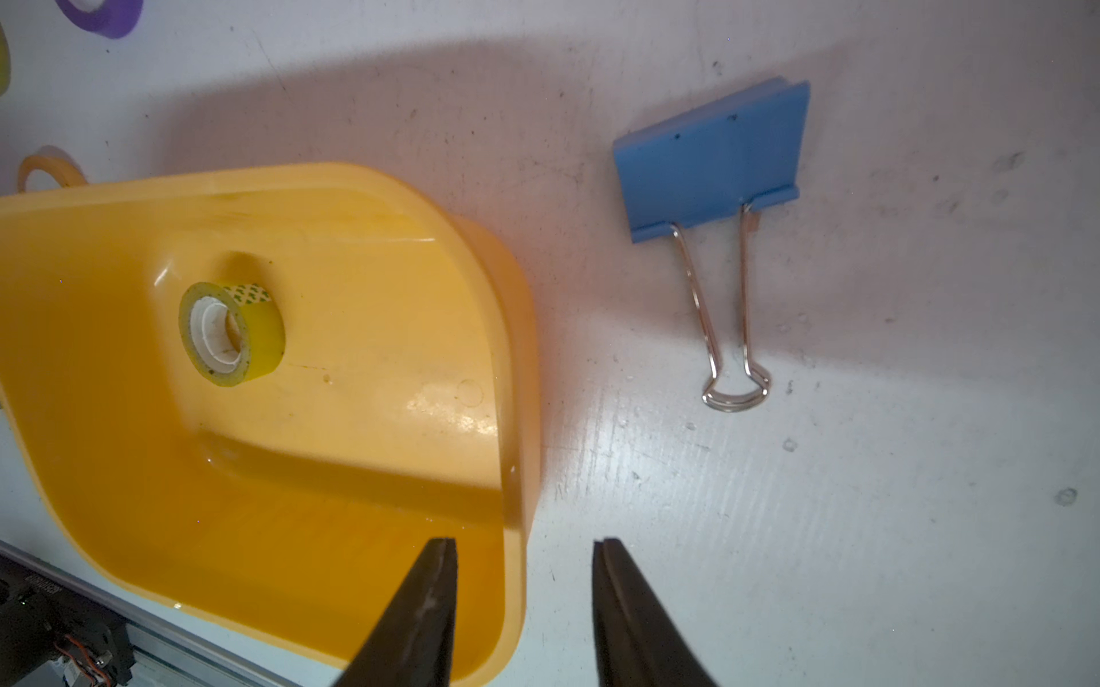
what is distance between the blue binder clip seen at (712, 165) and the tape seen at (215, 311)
23.1 cm

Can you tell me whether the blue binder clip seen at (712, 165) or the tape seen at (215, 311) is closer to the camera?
The blue binder clip

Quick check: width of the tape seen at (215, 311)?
5.1 cm

